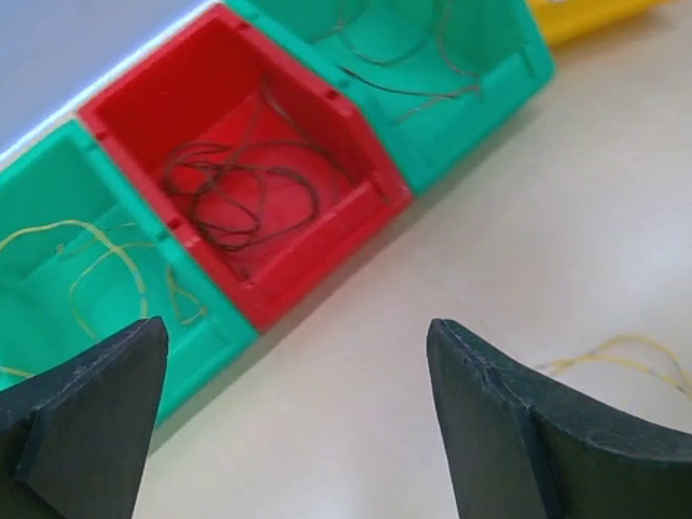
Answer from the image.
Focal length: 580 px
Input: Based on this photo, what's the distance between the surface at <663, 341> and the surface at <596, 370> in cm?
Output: roughly 3.8 cm
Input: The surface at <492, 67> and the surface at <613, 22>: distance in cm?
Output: roughly 9.5 cm
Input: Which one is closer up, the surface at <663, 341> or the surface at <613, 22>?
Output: the surface at <663, 341>
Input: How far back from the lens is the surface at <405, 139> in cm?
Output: roughly 33.8 cm
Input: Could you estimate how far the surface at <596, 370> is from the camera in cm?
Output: roughly 30.9 cm
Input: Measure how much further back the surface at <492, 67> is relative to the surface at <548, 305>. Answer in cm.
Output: roughly 6.0 cm
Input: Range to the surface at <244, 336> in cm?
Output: roughly 32.3 cm
